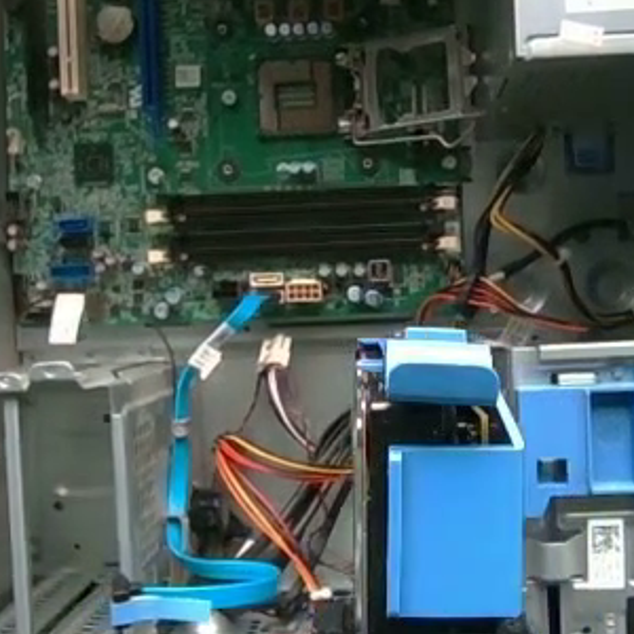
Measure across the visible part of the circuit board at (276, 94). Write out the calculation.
Real size ≈ 24.4 cm
Edges: (8, 99), (464, 92)
Apparent size = sqrt((464 - 8)^2 + (99 - 92)^2) = 456 px
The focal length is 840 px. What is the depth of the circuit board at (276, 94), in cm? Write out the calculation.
Depth = focal length * real size / apparent size = 840 * 24.4 / 456 = 44.9 cm
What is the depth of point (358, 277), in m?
0.44
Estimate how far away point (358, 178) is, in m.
0.45
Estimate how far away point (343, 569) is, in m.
0.45
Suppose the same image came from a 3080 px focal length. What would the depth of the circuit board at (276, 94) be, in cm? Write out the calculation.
Depth = focal length * real size / apparent size = 3080 * 24.4 / 456 = 164.8 cm
